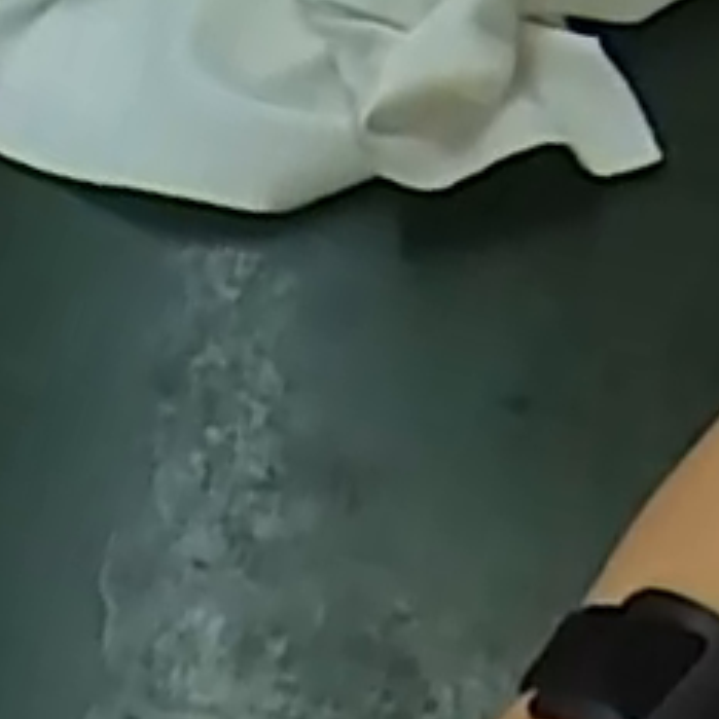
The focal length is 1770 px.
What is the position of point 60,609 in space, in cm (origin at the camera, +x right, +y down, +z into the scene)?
(-7.4, 6.1, 44.1)

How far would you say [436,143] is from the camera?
47.2cm

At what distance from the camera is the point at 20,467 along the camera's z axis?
46.9 centimetres

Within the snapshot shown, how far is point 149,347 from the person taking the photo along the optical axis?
1.593 feet

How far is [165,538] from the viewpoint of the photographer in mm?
447

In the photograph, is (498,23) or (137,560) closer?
(137,560)

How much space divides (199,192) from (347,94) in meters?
0.052

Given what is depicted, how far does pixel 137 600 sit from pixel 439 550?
7.5 cm

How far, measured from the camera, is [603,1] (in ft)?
1.674

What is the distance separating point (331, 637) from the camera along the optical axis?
42.4 cm

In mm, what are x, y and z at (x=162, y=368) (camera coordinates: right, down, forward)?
(-53, 2, 481)

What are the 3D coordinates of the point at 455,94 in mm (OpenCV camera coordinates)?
(26, -71, 472)

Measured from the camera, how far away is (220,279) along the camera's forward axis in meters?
0.490

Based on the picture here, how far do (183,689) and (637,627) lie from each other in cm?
12.5

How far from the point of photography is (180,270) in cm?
49.7

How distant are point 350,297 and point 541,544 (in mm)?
89

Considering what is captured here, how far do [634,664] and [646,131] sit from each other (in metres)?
0.193

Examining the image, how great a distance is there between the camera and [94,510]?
458 millimetres

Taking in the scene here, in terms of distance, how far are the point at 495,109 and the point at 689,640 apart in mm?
187

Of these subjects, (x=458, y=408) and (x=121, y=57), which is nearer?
(x=458, y=408)
